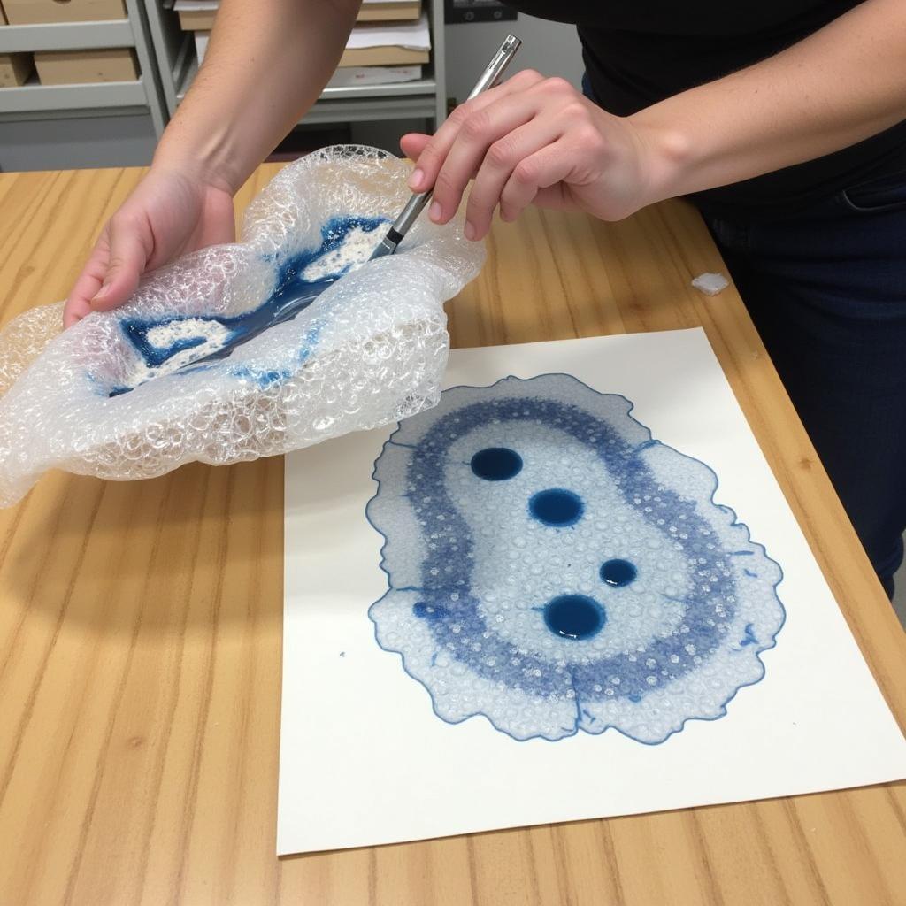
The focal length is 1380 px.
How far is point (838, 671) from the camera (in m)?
0.776
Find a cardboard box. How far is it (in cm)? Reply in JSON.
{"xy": [85, 66], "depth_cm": 156.4}
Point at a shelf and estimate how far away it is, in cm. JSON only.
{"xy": [359, 102], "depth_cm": 157.9}
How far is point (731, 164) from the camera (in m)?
0.865
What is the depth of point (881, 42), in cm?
83.2
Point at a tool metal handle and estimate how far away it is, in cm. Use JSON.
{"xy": [479, 87], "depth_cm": 88.8}
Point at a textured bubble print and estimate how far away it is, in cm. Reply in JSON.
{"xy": [564, 566], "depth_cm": 81.9}
